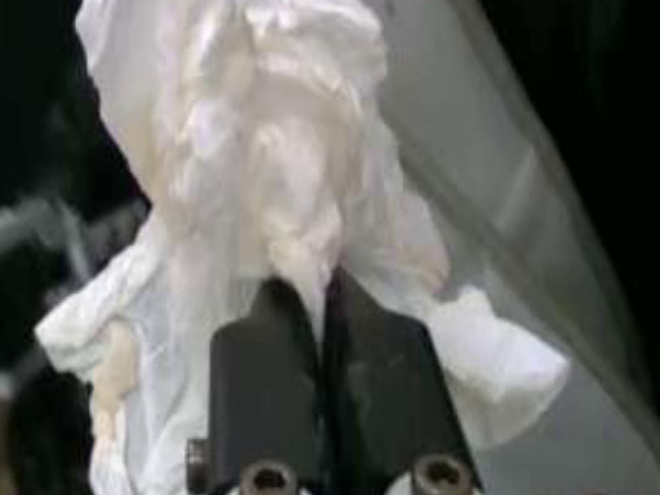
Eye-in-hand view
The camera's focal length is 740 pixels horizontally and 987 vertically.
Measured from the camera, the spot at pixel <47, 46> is 466 mm away.
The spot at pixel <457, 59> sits 279 mm from the camera.
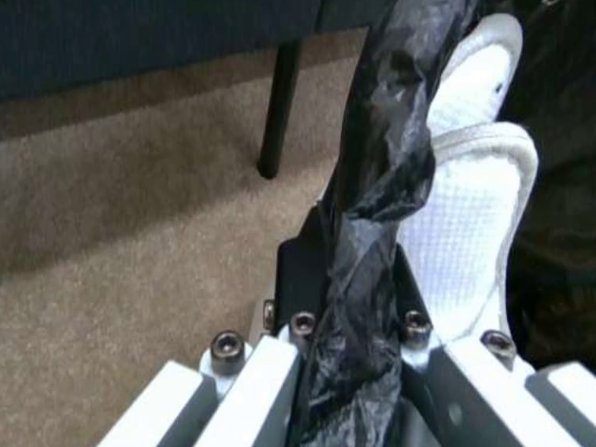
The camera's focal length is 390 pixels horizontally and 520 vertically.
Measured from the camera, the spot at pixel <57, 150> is 432 mm away.
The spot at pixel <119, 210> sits 425 mm from the camera.
